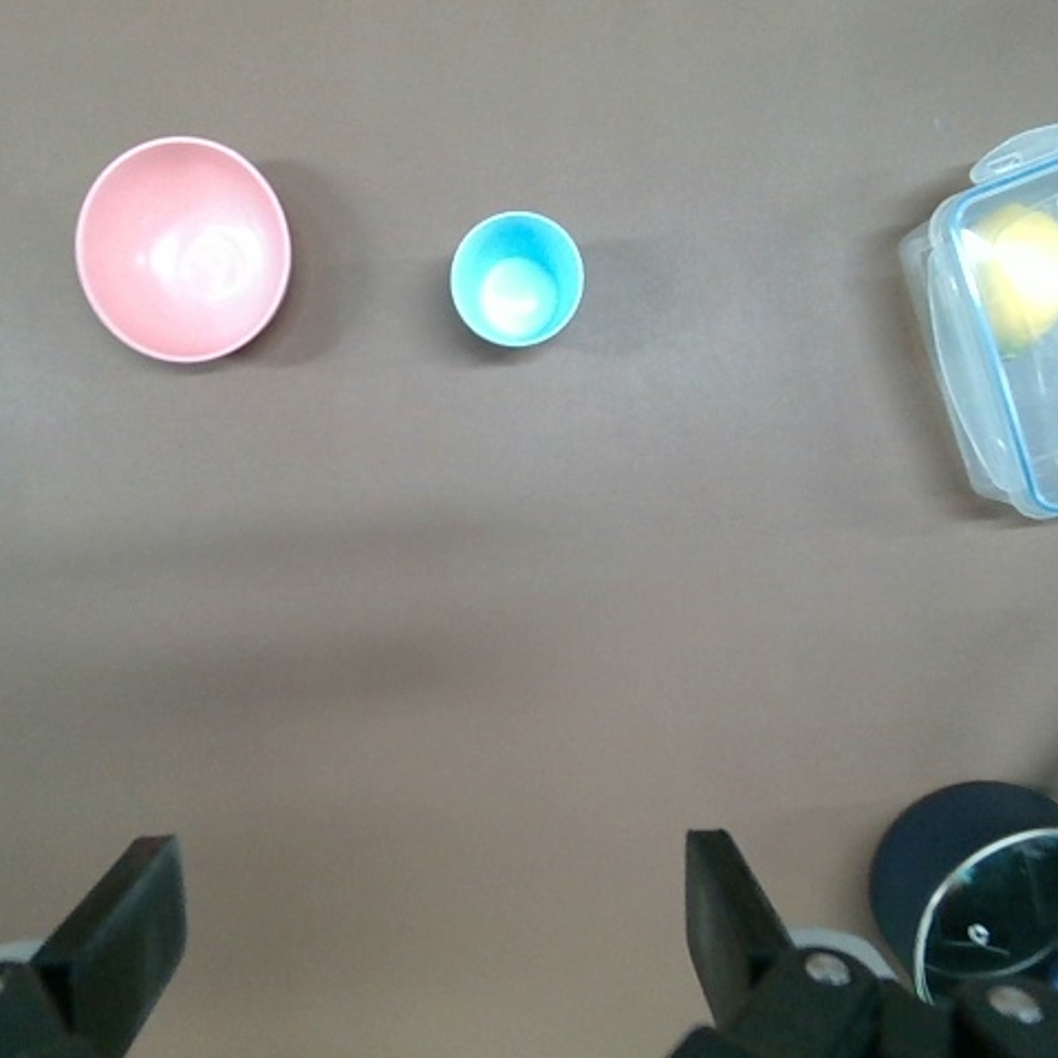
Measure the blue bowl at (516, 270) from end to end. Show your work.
Real size ≈ 8.3 cm
Edge pixels: (470, 326), (565, 231)
Apparent size = √((565 − 470)² + (326 − 231)²) = 134 px
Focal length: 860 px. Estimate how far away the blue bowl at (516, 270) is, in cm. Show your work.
Distance = focal length × real size ÷ apparent size = 860 × 8.3 ÷ 134 = 53.3 cm
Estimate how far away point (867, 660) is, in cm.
59.9
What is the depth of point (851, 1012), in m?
0.096
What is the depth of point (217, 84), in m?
0.558
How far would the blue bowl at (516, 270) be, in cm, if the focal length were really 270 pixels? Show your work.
Distance = focal length × real size ÷ apparent size = 270 × 8.3 ÷ 134 = 16.7 cm
